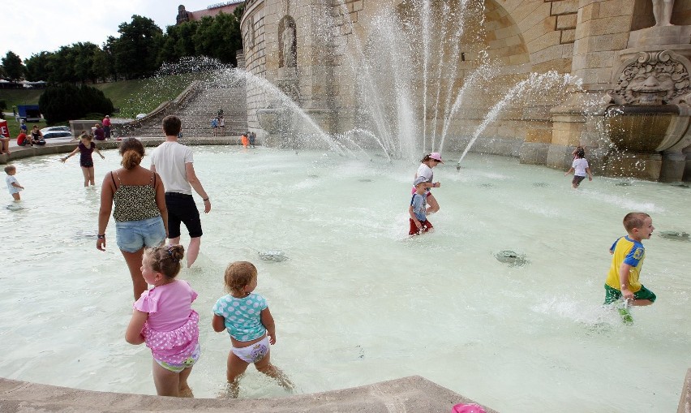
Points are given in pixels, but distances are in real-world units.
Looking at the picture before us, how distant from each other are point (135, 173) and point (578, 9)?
10.5m

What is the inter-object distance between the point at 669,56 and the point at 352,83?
9.16 meters

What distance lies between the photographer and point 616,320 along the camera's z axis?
3.21 metres

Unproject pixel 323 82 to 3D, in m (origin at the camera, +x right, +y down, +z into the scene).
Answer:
(-0.81, -4.51, 14.88)

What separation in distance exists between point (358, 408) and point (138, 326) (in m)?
1.28

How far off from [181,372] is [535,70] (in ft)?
38.0

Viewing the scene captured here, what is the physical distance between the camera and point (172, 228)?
4.13m

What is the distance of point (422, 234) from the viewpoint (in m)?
5.20

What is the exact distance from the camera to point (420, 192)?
4988 millimetres

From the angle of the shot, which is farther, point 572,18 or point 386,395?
point 572,18

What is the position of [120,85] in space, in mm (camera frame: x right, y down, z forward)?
(-34461, -18503, 62688)

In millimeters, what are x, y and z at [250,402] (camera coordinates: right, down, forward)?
(-429, 880, 1843)

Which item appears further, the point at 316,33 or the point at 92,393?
the point at 316,33

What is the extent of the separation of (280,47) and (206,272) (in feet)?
45.6

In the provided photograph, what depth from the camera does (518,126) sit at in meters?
13.3

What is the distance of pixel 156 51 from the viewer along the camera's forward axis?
6438 cm

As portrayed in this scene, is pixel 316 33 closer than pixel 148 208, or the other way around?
pixel 148 208

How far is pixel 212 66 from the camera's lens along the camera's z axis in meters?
57.0

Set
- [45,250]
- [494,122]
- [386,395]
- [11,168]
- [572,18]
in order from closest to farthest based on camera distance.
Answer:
[386,395] < [45,250] < [11,168] < [572,18] < [494,122]

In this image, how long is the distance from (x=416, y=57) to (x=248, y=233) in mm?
12779

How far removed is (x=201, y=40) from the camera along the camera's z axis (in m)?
58.4

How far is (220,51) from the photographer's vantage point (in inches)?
2274

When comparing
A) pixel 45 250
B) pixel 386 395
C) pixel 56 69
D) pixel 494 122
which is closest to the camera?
pixel 386 395
